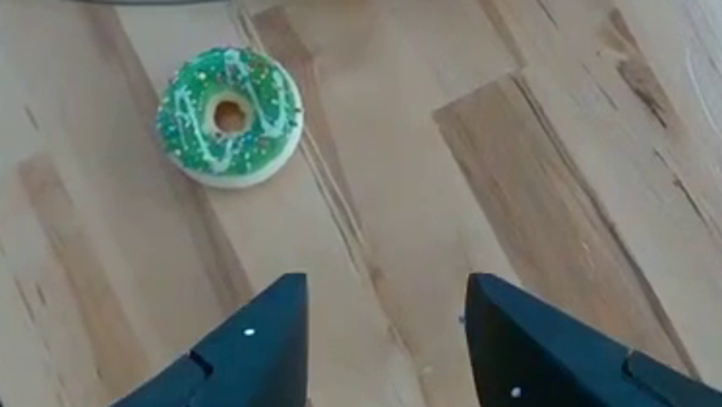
Question: In this photo, does the small green donut near (227, 117) lie less than 0.15 m from the point the shot was taken from?
[a] No
[b] Yes
Answer: [a]

Question: Estimate depth: the spot at (291, 314).
[a] 0.131 m
[b] 0.086 m
Answer: [b]

Question: Between the spot at (589, 357) and the spot at (691, 92), which is nearer the lens?
[a] the spot at (691, 92)
[b] the spot at (589, 357)
Answer: [b]

Question: Please tell me the depth of the spot at (198, 247) as seen from the camera.
[a] 1.210 m
[b] 0.394 m
[c] 0.691 m
[d] 0.225 m
Answer: [d]

Question: What's the camera depth reading for the spot at (76, 109)?
[a] 0.072 m
[b] 0.225 m
[c] 0.105 m
[d] 0.154 m
Answer: [b]

